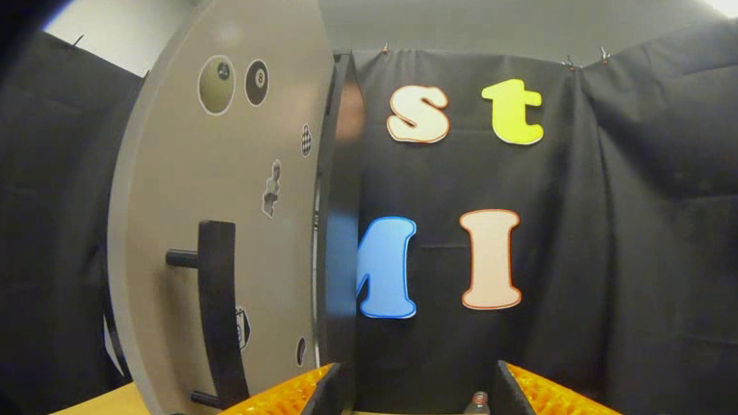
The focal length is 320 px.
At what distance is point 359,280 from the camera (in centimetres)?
75.5

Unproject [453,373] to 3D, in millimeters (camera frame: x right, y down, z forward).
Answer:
(200, 480, 674)

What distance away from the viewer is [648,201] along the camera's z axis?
19.41 inches

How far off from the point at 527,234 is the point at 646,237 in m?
0.298

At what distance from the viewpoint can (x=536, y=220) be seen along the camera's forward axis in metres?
0.704

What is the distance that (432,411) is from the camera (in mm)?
664

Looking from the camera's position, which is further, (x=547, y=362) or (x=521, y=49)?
(x=521, y=49)

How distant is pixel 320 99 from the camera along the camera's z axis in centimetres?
43.5

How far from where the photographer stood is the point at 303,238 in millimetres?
407

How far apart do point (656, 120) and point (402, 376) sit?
95.9cm

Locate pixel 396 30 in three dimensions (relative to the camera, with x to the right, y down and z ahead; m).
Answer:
(0.061, -0.726, 0.955)

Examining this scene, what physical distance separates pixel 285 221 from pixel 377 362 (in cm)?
57.2

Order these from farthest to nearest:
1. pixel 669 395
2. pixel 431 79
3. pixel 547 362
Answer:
pixel 431 79
pixel 547 362
pixel 669 395

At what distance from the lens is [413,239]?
2.481 ft

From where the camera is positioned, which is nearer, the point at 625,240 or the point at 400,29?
the point at 625,240

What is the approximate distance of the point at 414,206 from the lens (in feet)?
2.530

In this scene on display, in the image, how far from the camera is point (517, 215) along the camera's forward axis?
0.719 m

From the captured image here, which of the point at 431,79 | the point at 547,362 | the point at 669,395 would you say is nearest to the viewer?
the point at 669,395

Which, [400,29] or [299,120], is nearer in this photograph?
[299,120]

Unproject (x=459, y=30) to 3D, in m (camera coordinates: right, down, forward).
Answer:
(0.271, -0.724, 0.910)

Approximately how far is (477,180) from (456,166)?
6.8 cm

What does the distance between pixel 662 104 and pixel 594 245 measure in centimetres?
44.3

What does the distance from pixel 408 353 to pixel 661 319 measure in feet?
2.025
